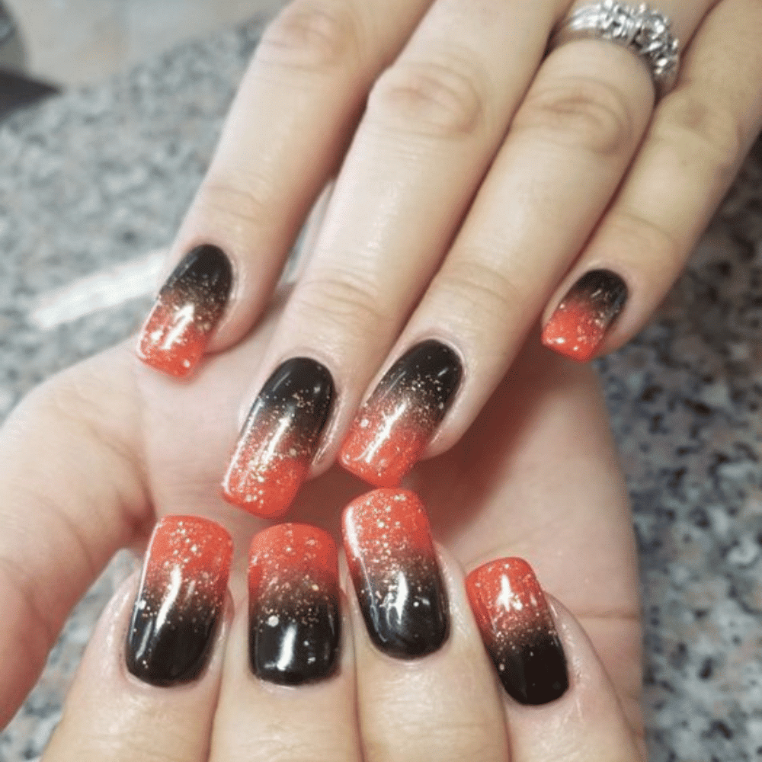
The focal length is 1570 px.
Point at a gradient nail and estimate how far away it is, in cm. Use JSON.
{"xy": [179, 600], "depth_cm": 17.2}
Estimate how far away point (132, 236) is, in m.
0.255
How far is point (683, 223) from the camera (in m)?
0.189
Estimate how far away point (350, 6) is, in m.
0.205
